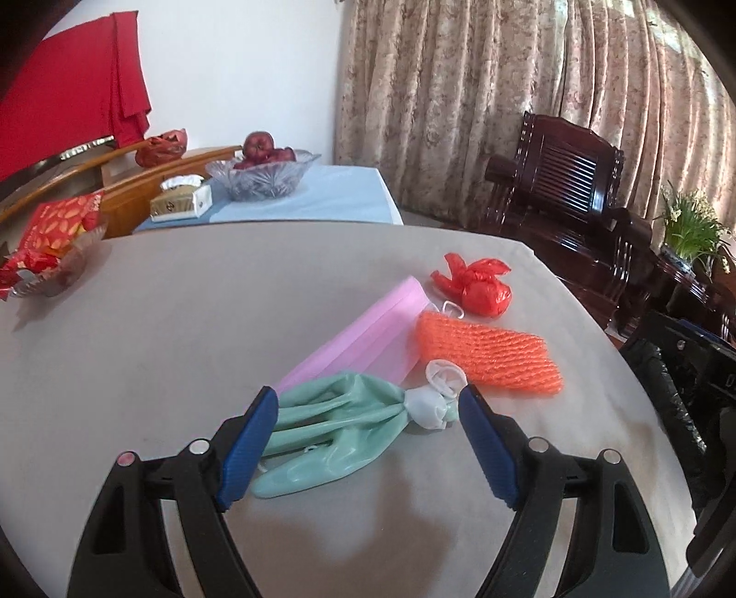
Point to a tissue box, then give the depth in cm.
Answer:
(182, 202), 43.1 cm

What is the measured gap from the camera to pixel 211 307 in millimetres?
262

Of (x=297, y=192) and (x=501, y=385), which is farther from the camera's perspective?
(x=297, y=192)

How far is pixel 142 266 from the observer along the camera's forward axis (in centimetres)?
32.0

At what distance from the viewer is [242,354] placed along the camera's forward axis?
0.22 metres

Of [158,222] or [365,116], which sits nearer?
[158,222]

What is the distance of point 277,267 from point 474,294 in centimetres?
23.1

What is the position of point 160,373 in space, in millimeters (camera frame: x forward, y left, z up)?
(189, 178, -52)

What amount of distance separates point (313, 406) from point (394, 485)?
0.231 ft

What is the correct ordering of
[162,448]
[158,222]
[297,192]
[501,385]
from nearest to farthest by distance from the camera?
[162,448]
[501,385]
[158,222]
[297,192]

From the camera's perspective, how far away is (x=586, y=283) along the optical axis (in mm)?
976

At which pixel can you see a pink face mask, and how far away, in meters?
(363,335), 0.223 meters

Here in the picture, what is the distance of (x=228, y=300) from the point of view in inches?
10.80

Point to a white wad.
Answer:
(432, 405)

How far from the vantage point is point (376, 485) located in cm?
14.7

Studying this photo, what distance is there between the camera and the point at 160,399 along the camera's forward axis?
0.17 meters

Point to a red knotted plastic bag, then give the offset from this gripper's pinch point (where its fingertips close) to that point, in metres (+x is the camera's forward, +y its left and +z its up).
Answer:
[478,285], offset (0.141, -0.112, 0.062)

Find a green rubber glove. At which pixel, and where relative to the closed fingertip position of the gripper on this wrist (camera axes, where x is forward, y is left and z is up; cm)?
(331, 422), offset (2.7, 2.1, -3.0)

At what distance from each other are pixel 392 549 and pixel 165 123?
1.82 meters

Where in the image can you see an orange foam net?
[487, 354]

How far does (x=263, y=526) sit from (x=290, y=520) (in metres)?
0.02

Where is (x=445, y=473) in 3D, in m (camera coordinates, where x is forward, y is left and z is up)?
(0.155, -0.049, -0.102)

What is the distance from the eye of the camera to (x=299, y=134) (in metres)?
1.88
